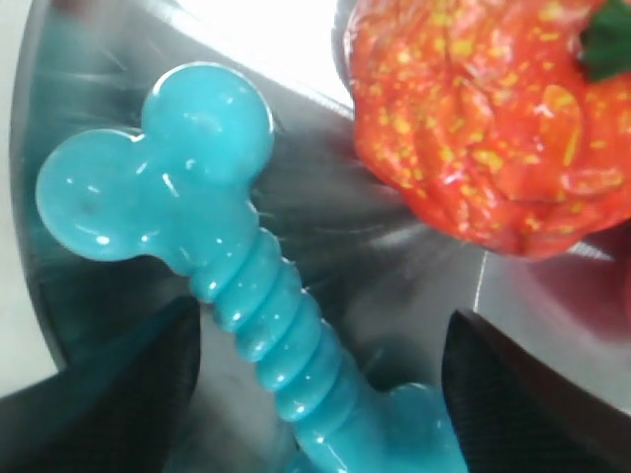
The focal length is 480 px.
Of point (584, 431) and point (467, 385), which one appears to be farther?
point (467, 385)

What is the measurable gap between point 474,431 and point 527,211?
44mm

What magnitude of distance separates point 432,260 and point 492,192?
0.05 metres

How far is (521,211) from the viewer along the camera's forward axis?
0.10 m

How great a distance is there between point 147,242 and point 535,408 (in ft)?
0.29

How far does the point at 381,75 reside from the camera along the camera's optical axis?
0.327 feet

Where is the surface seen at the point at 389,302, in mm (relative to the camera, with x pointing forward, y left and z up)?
(148, -23, -26)

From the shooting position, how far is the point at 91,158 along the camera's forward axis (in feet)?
0.37

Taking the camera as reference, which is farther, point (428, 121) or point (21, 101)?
point (21, 101)

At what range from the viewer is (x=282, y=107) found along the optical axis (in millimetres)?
135

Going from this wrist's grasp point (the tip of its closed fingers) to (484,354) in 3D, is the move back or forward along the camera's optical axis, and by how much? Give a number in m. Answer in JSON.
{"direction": "back", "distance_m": 0.026}

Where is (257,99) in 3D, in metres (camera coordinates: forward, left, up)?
(0.121, 0.014, 0.029)

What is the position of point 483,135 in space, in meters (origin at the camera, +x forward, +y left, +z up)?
(0.091, -0.032, 0.015)

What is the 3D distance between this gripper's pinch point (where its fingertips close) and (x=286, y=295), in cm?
1.7

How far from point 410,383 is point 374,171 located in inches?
2.64

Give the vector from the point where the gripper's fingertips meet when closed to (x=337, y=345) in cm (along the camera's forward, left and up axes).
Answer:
(1.1, -0.5, -0.1)

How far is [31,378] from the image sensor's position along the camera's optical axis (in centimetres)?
14.3

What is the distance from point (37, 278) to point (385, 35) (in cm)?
10.5

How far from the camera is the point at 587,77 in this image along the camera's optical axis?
89 millimetres

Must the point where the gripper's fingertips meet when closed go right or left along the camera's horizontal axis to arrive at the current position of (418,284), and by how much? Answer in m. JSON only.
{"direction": "right", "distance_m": 0.030}

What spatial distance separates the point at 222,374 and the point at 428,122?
0.316ft

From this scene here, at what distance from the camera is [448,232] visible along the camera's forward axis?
111 mm

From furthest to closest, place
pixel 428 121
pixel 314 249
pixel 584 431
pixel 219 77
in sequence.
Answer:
pixel 314 249 → pixel 219 77 → pixel 428 121 → pixel 584 431

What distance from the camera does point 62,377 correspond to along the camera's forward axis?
7.6 cm

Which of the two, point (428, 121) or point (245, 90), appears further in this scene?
point (245, 90)

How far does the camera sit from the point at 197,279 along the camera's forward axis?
0.12 metres

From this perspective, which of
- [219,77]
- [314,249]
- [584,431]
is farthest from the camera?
[314,249]
